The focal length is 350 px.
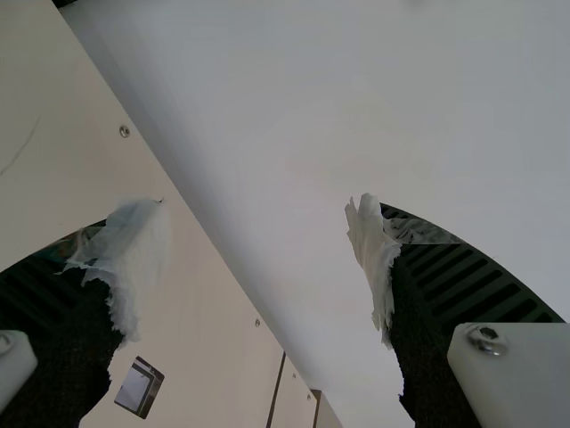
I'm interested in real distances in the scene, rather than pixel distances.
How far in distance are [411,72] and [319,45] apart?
101 mm

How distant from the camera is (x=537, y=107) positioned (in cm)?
36.4

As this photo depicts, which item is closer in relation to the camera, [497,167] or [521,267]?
[497,167]

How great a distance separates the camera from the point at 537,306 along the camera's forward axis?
78 mm

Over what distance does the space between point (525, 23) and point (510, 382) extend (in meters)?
0.372

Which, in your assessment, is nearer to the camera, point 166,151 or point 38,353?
point 38,353

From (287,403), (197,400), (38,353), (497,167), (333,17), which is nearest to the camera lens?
(38,353)

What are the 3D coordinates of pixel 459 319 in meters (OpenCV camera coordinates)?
(0.038, 0.025, 0.076)

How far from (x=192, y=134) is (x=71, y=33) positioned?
6.91 inches

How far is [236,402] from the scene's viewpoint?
599 mm

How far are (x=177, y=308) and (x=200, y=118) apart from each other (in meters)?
0.261

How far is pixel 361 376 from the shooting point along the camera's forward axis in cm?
85.5

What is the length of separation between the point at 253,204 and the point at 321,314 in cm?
30.3

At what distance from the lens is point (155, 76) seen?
43.2cm

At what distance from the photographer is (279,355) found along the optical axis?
0.766m

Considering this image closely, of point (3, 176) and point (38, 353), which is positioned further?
point (3, 176)

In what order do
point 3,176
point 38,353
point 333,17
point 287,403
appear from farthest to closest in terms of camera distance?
point 287,403 → point 333,17 → point 3,176 → point 38,353

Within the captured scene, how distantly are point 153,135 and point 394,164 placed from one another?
0.336 meters

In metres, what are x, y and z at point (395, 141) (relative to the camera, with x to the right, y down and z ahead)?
(0.135, -0.082, 0.424)

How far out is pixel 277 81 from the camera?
0.404 metres

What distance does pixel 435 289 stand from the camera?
8.4cm

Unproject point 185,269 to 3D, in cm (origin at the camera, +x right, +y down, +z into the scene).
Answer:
(-14.2, 8.8, 49.7)

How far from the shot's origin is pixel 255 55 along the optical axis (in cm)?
38.9
